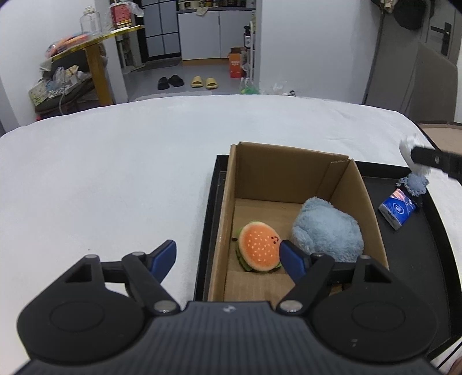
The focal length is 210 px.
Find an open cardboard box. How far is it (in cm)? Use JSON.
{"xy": [228, 202], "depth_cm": 20.5}
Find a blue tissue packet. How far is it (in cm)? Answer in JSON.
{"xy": [398, 207], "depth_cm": 26.9}
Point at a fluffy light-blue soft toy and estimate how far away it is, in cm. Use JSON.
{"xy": [328, 228], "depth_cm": 19.1}
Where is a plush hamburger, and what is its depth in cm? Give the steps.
Position in the image: (260, 249)
Opposite edges: (252, 221), (264, 273)
Apparent size = sqrt((264 - 252)^2 + (273 - 221)^2) = 53 px
Real size ≈ 6.1 cm
Depth = focal length * real size / apparent size = 210 * 6.1 / 53 = 24.2 cm
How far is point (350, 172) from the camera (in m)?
0.236
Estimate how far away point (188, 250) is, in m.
0.274
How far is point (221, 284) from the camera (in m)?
0.172
